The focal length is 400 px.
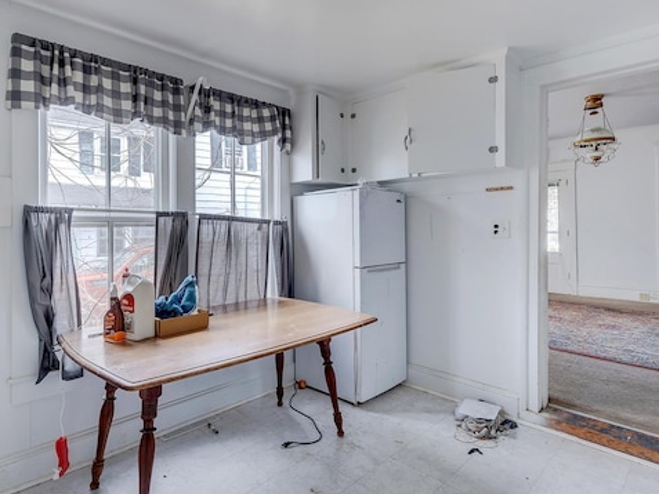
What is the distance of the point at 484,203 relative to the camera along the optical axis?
2.89 m

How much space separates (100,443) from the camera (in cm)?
186

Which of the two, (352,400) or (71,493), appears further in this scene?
(352,400)

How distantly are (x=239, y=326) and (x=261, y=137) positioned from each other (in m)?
1.48

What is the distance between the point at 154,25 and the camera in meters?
2.05

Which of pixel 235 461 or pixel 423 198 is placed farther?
pixel 423 198

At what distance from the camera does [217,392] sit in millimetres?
2679

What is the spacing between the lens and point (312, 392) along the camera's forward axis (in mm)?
3081

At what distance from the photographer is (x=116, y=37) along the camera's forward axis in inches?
83.4

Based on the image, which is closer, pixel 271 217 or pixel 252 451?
pixel 252 451

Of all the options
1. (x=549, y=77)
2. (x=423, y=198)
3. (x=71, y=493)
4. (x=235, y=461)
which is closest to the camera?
(x=71, y=493)

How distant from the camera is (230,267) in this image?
2.69 metres

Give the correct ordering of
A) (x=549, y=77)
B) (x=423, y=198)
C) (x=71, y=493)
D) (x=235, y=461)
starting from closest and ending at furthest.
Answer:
(x=71, y=493), (x=235, y=461), (x=549, y=77), (x=423, y=198)

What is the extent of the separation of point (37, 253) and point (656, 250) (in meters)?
7.08

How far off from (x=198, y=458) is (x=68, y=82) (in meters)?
2.12

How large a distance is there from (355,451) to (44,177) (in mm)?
2242

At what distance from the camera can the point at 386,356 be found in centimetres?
306

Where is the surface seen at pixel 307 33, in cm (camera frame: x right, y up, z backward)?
(-13, 123, -223)

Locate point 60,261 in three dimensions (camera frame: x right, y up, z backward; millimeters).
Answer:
(-1357, -72, -1892)

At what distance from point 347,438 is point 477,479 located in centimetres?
72

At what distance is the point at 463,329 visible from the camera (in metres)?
3.02

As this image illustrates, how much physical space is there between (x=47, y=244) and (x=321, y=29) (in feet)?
6.05

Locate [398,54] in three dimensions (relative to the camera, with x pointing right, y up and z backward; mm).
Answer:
(442, 1257, -2568)
